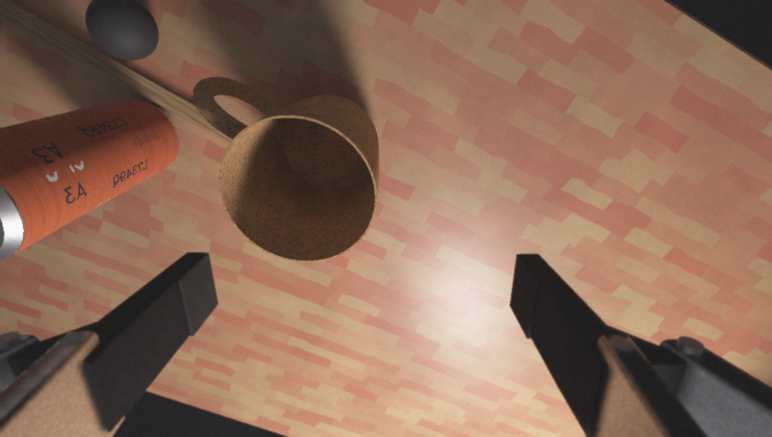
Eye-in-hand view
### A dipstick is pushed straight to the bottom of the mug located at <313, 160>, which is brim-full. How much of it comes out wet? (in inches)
3.7

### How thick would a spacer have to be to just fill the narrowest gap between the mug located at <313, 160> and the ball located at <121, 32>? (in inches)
2.1

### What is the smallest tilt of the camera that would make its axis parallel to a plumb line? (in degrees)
27

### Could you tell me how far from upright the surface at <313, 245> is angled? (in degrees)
1

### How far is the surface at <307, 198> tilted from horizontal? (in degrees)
86

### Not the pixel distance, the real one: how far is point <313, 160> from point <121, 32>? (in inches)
5.2

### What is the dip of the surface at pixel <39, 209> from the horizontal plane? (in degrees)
90

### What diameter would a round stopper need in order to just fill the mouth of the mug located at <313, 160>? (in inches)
3.1

